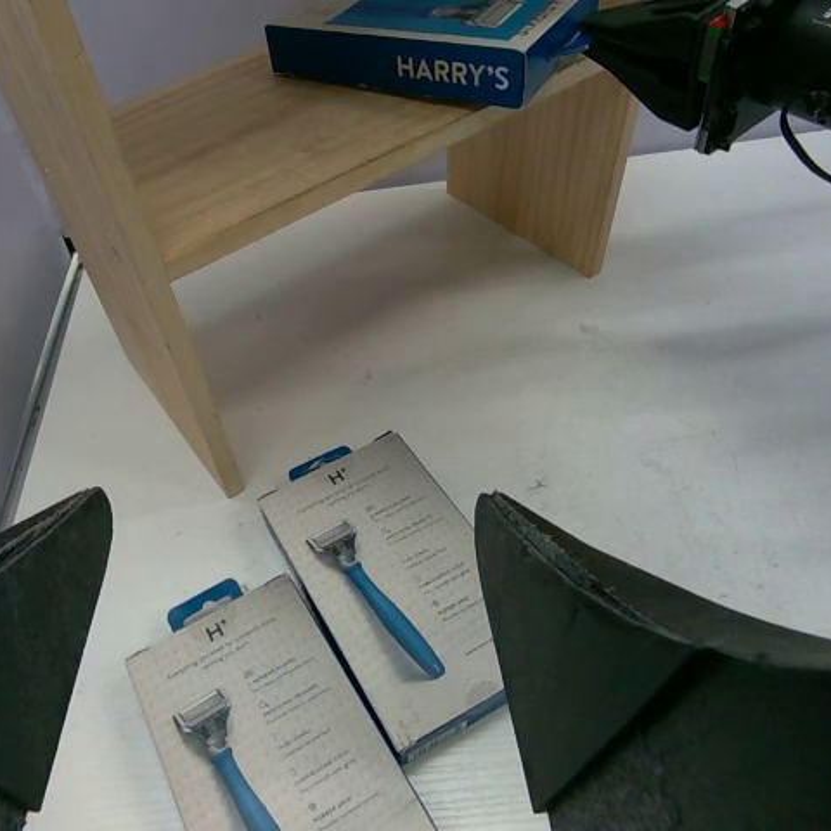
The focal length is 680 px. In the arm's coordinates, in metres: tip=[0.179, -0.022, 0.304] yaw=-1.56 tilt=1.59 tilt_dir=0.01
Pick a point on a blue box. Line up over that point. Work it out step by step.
Blue box: pixel (435, 44)
Spot straight below the gripper: (374, 783)
Error right in the image ≈ 0.064 m
Error up in the image ≈ 0.352 m
Image right, in the arm's axes = (cos(yaw), sin(yaw)) = (cos(-1.56), sin(-1.56)) = (0.011, -1.000)
Image up, in the arm's axes = (-sin(yaw), cos(yaw)) = (1.000, 0.011)
Move = error right * image right + error up * image up = 0.064 * (0.011, -1.000) + 0.352 * (1.000, 0.011) = (0.353, -0.060) m
Target = tip + move = (0.179, -0.022) + (0.353, -0.060) = (0.532, -0.082) m
Length of the move = sqrt(0.353^2 + (-0.060)^2) = 0.358 m
Lined up already (within 0.02 m)? 0.358 >= 0.02, so no
